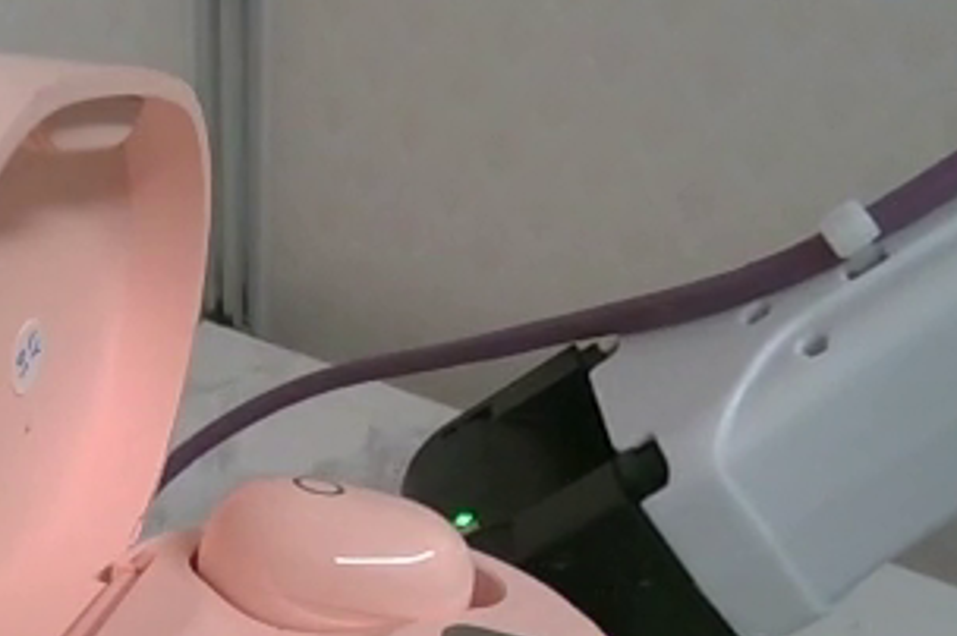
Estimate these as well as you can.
> Would the peach-pink earbud seen at (306, 552) be cut away before the middle if you cropped the photo bit by bit from its left side?
Yes.
> If a curtain were drawn across the photo starting from the right edge, would the peach-pink earbud seen at (306, 552) be hidden before the centre is?
No.
